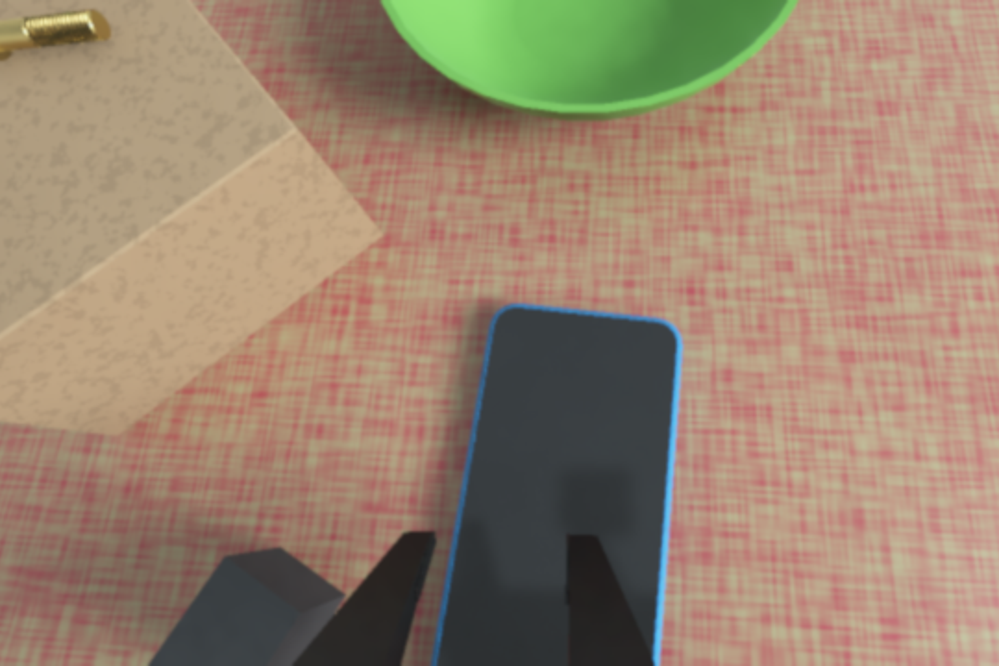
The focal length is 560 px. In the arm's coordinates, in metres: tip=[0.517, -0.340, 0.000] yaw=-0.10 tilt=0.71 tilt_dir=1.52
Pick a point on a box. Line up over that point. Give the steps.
Box: pixel (134, 215)
Going straight down, the gripper lands at: (517, 530)
Gap right in the picture ≈ -0.099 m
Gap up in the picture ≈ 0.082 m
Picture right, in the arm's axes = (cos(yaw), sin(yaw)) = (cos(-0.10), sin(-0.10)) = (0.995, -0.100)
Picture up, in the arm's axes = (-sin(yaw), cos(yaw)) = (0.100, 0.995)
Move = gap right × picture right + gap up × picture up = -0.099 × (0.995, -0.100) + 0.082 × (0.100, 0.995) = (-0.090, 0.091) m
New position = tip + move = (0.517, -0.340) + (-0.090, 0.091) = (0.427, -0.249) m
Length of the move = √((-0.090)² + 0.091²) = 0.128 m
Lined up already (within 0.02 m)? 0.128 ≥ 0.02, so no
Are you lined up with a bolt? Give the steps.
Bolt: pixel (34, 32)
Going straight down, the gripper lands at: (517, 530)
Gap right in the picture ≈ -0.133 m
Gap up in the picture ≈ 0.134 m
Picture right, in the arm's axes = (cos(yaw), sin(yaw)) = (cos(-0.10), sin(-0.10)) = (0.995, -0.100)
Picture up, in the arm's axes = (-sin(yaw), cos(yaw)) = (0.100, 0.995)
Move = gap right × picture right + gap up × picture up = -0.133 × (0.995, -0.100) + 0.134 × (0.100, 0.995) = (-0.119, 0.147) m
New position = tip + move = (0.517, -0.340) + (-0.119, 0.147) = (0.398, -0.193) m
Length of the move = √((-0.119)² + 0.147²) = 0.189 m
Lined up (within 0.02 m)? 0.189 ≥ 0.02, so no
